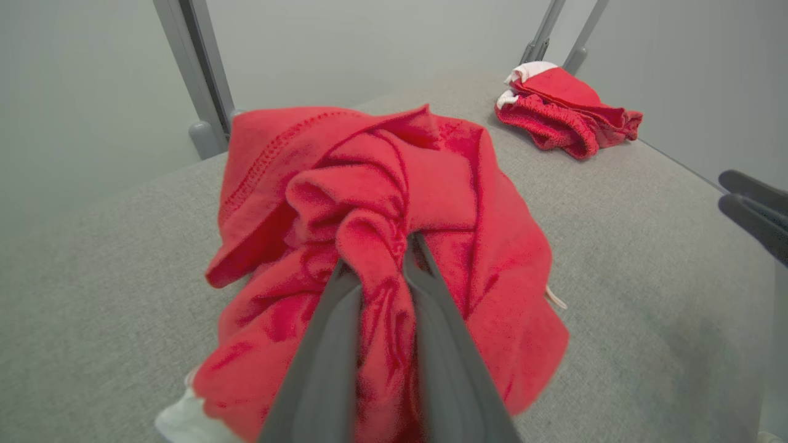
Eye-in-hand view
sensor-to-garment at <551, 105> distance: 336 millimeters
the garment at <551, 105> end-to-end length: 150 millimeters
